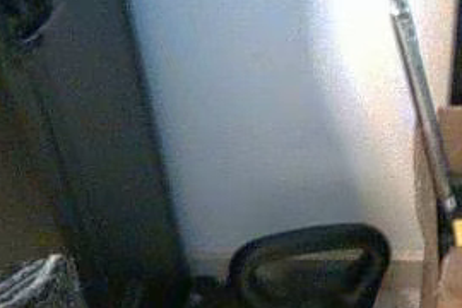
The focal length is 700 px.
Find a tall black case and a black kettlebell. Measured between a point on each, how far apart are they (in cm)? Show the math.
Tall black case: pixel (38, 84), depth ≈ 53.5 cm
Black kettlebell: pixel (312, 307), depth ≈ 89.6 cm
Difference in the image plane ≈ 34.2 cm
Depth difference = 89.6 - 53.5 = 36.1 cm
Distance = sqrt(difference in the image plane^2 + depth difference^2) = sqrt(34.2^2 + 36.1^2) = 49.7 cm
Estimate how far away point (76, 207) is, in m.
0.611
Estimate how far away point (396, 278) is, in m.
1.057
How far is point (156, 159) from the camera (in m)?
0.907
